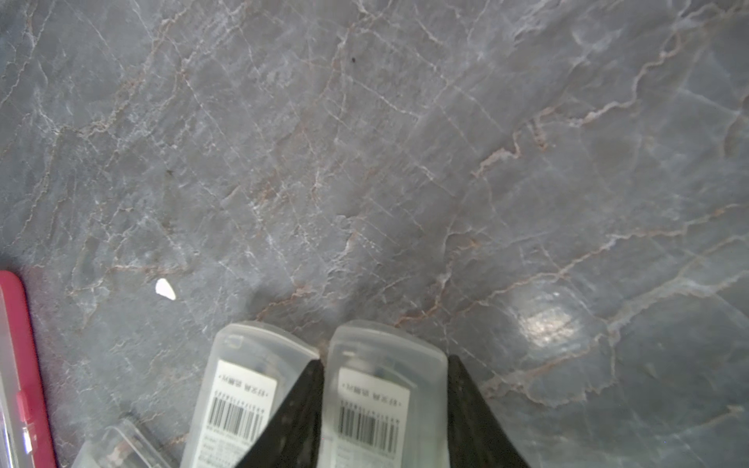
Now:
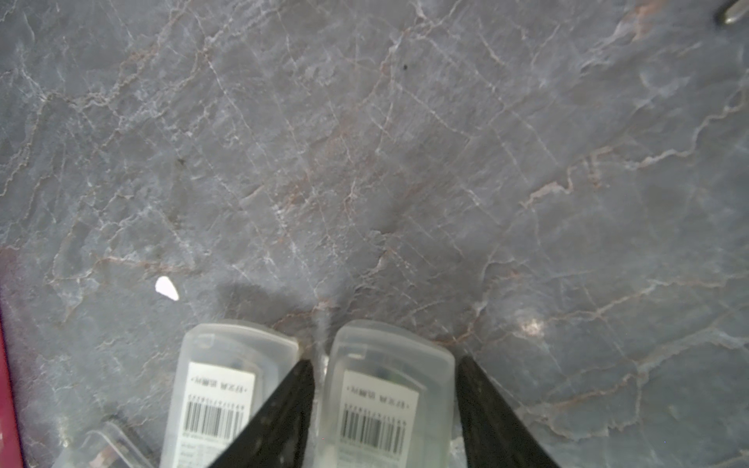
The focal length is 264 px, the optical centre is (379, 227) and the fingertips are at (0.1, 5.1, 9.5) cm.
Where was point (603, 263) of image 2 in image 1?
[559, 223]
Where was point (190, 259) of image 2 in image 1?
[183, 260]
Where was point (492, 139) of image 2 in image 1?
[439, 115]
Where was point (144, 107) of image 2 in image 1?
[137, 128]
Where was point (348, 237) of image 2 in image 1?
[317, 224]
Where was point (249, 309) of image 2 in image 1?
[236, 301]
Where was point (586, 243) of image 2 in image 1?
[540, 205]
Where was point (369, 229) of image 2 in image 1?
[335, 215]
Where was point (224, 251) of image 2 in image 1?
[210, 250]
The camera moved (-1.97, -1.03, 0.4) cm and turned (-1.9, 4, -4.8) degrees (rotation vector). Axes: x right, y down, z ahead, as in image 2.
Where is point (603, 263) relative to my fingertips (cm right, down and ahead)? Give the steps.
Match in image 1: (559, 223)
Lens distortion: small
Without the rotation = (559, 223) rotated by (1.9, -4, 4.8) degrees = (533, 228)
Shift in x = 533 - 603 = -70 px
Pixels from centre = 533 - 379 = 154 px
Depth = (focal length * move right - pixels from centre * move ahead) / shift = (264 * (-1.97) - 154 * 0.4) / (-70) = (-520.08 - 61.6) / (-70) = -581.68 / (-70) = 8.3 cm
Right of the camera = (x - centre x) * depth / focal length = (603 - 379) * 8.3 / 264 = 7.0 cm
Down from the camera = (y - centre y) * depth / focal length = (263 - 227) * 8.3 / 264 = 1.1 cm
From the fingertips = (right, down, depth) - fingertips = (7.0, 1.1, 8.3) - (0.1, 5.1, 9.5) = (6.9, -4.0, -1.2) cm
Would the fingertips close on that exact spot? no
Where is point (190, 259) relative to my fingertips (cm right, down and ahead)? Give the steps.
Match in image 1: (183, 260)
Lens distortion: small
Without the rotation = (183, 260) rotated by (1.9, -4, 4.8) degrees = (152, 235)
Shift in x = 152 - 190 = -38 px
Pixels from centre = 152 - 379 = -227 px
Depth = (focal length * move right - pixels from centre * move ahead) / shift = (264 * (-1.97) - (-227) * 0.4) / (-38) = (-520.08 - (-90.8)) / (-38) = -429.28 / (-38) = 11.3 cm
Right of the camera = (x - centre x) * depth / focal length = (190 - 379) * 11.3 / 264 = -8.1 cm
Down from the camera = (y - centre y) * depth / focal length = (259 - 227) * 11.3 / 264 = 1.4 cm
From the fingertips = (right, down, depth) - fingertips = (-8.1, 1.4, 11.3) - (0.1, 5.1, 9.5) = (-8.2, -3.7, 1.8) cm
Would the fingertips close on that exact spot? no
